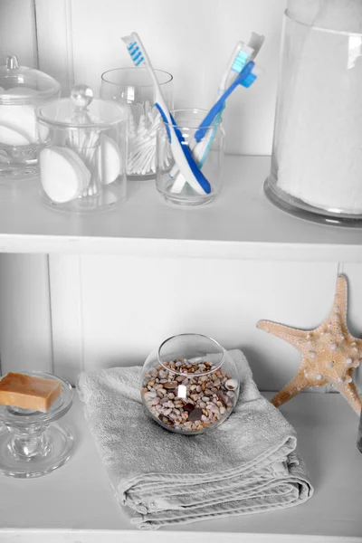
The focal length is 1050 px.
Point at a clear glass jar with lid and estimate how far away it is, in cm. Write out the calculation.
Position in the image: (82, 152)
Endpoints: (80, 85), (83, 211)
Apparent size = sqrt((83 - 80)^2 + (211 - 85)^2) = 126 px
True size ≈ 13.1 cm
Depth = focal length * true size / apparent size = 1050 * 13.1 / 126 = 109.2 cm
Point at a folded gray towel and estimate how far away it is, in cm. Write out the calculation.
Position in the image: (192, 461)
Endpoints: (90, 428), (309, 484)
Apparent size = sqrt((309 - 90)^2 + (484 - 428)^2) = 226 px
True size ≈ 26.5 cm
Depth = focal length * true size / apparent size = 1050 * 26.5 / 226 = 123.1 cm
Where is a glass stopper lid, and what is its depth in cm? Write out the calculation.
Position in the image: (82, 110)
Endpoints: (37, 109), (127, 110)
Apparent size = sqrt((127 - 37)^2 + (110 - 109)^2) = 90 px
True size ≈ 9.5 cm
Depth = focal length * true size / apparent size = 1050 * 9.5 / 90 = 110.8 cm
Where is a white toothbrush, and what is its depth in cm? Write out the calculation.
Position in the image: (167, 118)
Endpoints: (131, 34), (202, 194)
Apparent size = sqrt((202 - 131)^2 + (194 - 34)^2) = 175 px
True size ≈ 18.1 cm
Depth = focal length * true size / apparent size = 1050 * 18.1 / 175 = 108.6 cm
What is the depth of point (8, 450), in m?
1.33
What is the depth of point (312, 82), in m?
1.02
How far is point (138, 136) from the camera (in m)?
1.16
